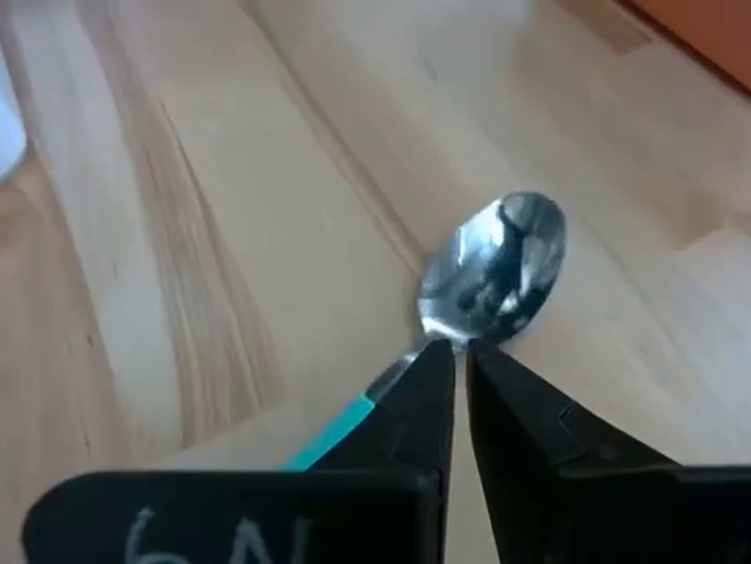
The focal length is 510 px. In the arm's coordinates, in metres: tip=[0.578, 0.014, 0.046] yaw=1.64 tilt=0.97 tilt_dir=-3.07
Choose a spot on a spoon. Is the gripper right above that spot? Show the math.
Spoon: at (488, 281)
Going straight down, the gripper lands at: (458, 425)
Offset right in the picture: about 0.010 m
Offset up in the picture: about 0.041 m
Picture right, in the arm's axes = (cos(yaw), sin(yaw)) = (cos(1.64), sin(1.64)) = (-0.069, 0.998)
Picture up, in the arm's axes = (-sin(yaw), cos(yaw)) = (-0.998, -0.069)
Move = offset right * picture right + offset up * picture up = 0.010 * (-0.069, 0.998) + 0.041 * (-0.998, -0.069) = (-0.042, 0.007) m
New position = tip + move = (0.578, 0.014) + (-0.042, 0.007) = (0.536, 0.021) m
Length of the move = sqrt((-0.042)^2 + 0.007^2) = 0.043 m
Lined up (within 0.02 m)? 0.043 >= 0.02, so no
